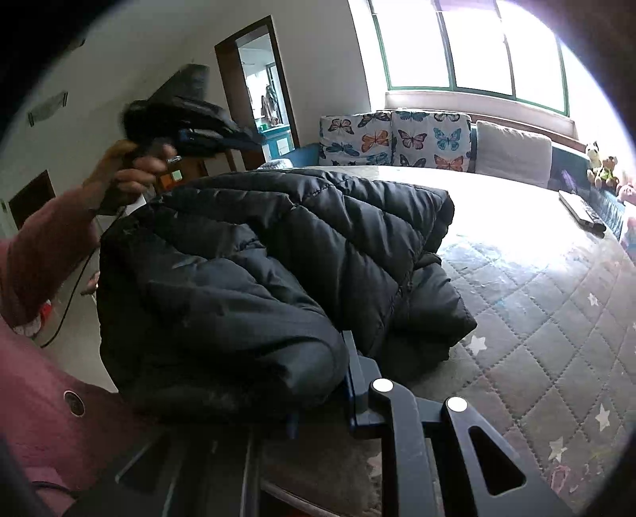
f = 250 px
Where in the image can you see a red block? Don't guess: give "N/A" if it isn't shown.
N/A
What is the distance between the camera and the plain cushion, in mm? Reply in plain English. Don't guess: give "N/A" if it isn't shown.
Looks like 1167 mm.
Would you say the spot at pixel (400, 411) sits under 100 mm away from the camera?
yes
